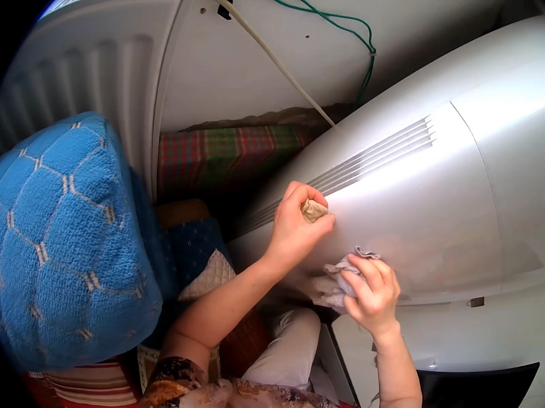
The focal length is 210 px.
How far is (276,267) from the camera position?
266mm

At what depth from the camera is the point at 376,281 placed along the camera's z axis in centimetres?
27.1

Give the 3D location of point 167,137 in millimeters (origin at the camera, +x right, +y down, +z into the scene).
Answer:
(-226, -142, 393)

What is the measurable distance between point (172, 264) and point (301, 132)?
51.3cm

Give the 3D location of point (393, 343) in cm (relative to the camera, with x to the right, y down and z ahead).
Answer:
(20.4, 24.4, 25.9)

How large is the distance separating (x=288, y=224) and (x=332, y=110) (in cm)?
52.4

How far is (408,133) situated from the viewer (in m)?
0.220

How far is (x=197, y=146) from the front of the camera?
1.421 feet

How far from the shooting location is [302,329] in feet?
1.669

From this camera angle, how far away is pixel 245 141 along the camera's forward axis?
0.509 meters

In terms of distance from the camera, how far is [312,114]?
0.622 metres

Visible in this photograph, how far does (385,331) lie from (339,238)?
187mm

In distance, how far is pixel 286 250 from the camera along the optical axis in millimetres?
266

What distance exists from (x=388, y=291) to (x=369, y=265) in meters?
0.056

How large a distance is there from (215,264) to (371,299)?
0.348 m

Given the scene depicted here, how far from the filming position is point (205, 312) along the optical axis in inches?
10.72

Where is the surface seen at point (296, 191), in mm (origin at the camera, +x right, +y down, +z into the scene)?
(33, -17, 294)

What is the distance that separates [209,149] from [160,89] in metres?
0.184
